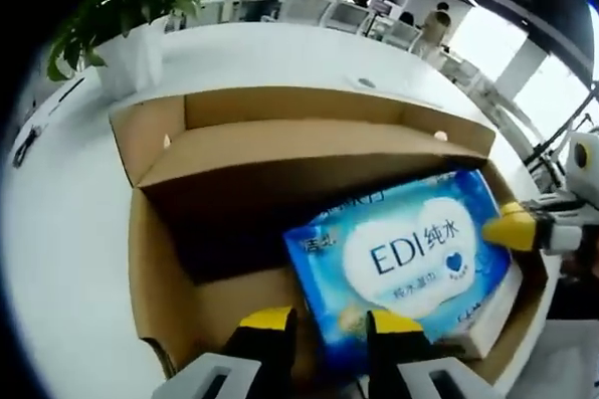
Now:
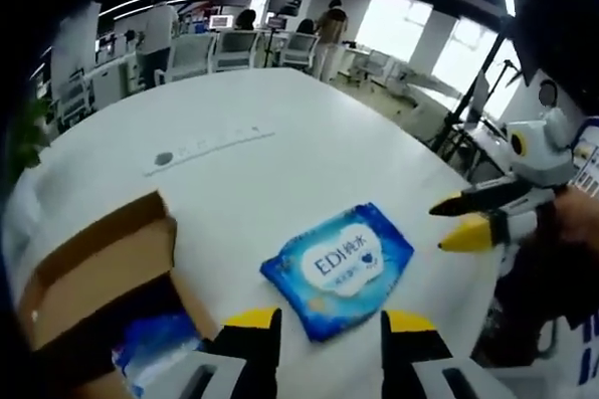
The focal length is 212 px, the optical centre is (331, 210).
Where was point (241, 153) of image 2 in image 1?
hidden
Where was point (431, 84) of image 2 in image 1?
[512, 109]
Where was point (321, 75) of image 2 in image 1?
hidden
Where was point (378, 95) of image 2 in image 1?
hidden
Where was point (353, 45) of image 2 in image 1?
[446, 50]
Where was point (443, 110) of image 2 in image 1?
[523, 137]
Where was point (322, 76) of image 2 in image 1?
hidden
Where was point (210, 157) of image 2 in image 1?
[409, 101]
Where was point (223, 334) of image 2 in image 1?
on the gripper
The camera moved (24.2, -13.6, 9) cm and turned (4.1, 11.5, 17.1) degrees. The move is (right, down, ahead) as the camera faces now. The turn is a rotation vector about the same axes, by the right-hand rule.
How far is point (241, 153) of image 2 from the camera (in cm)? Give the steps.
In image 1: hidden, so can't triangulate
Depth by eye ≈ 37.4 cm
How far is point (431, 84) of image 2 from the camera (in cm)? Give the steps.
In image 1: (512, 109)
Lens distortion: too large to triangulate
Depth by eye ≈ 344.5 cm
